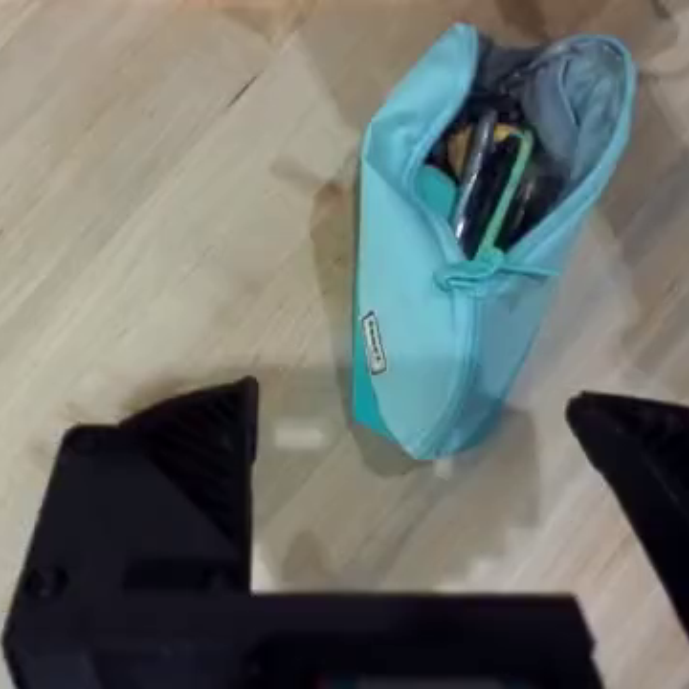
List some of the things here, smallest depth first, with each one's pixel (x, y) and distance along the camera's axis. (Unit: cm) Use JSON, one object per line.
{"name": "light blue pencil case", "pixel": [443, 339], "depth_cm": 33.1}
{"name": "green pen", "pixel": [500, 211], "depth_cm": 38.7}
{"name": "black pen", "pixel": [483, 133], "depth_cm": 39.0}

